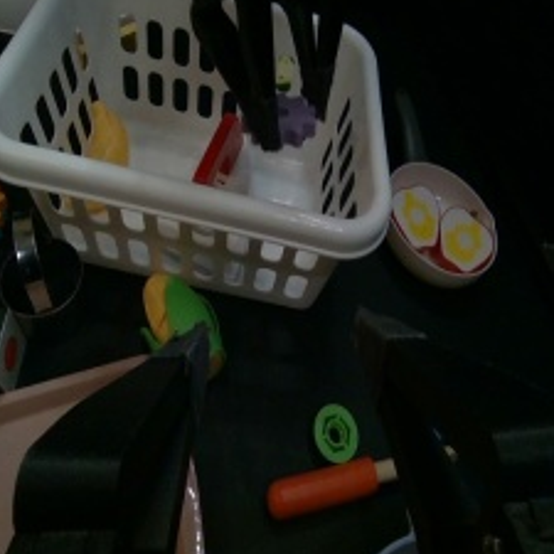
| nearer the camera, the spot at pixel (70,30) or the basket seen at (171,208) | basket seen at (171,208) |
| camera range to the spot at pixel (124,11) (metres) | 0.390 |
| the spot at pixel (400,296) depth estimate (metres) | 0.411 |
| farther from camera (the spot at pixel (318,390) vs the spot at pixel (321,183)) | spot at pixel (321,183) |
